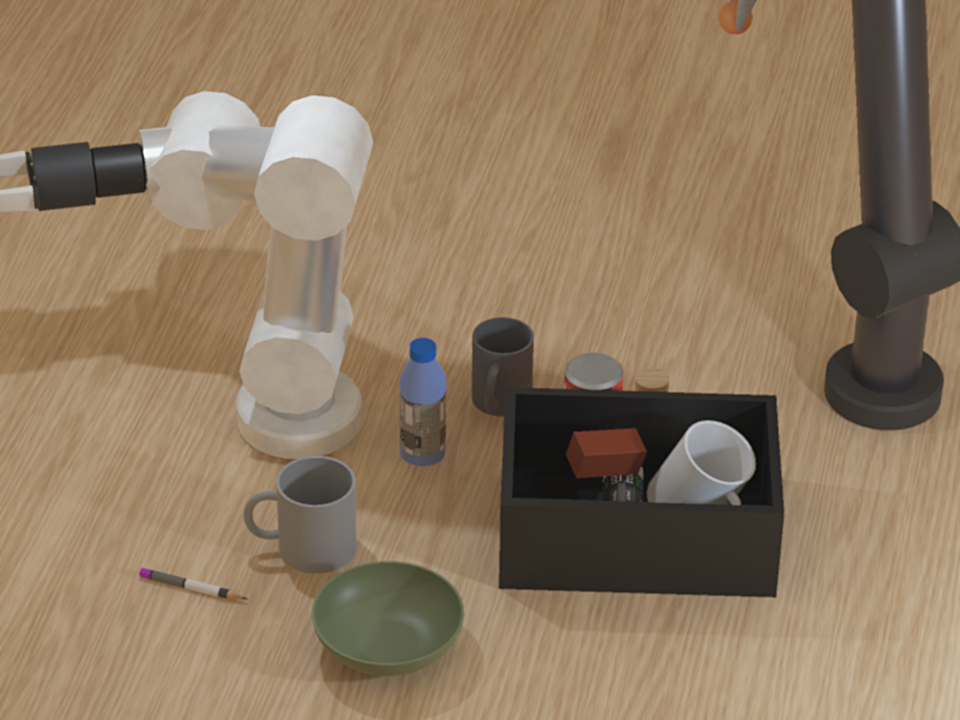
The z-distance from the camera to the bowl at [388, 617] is 3.30m.
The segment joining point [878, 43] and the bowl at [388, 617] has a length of 0.81m.
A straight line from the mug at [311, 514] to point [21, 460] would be 0.39m long.
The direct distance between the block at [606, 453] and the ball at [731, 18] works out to 0.57m.
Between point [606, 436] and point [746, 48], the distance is 0.99m.
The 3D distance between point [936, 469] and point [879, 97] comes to 0.44m.
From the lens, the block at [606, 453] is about 3.35m away.
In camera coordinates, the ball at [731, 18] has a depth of 3.59m.
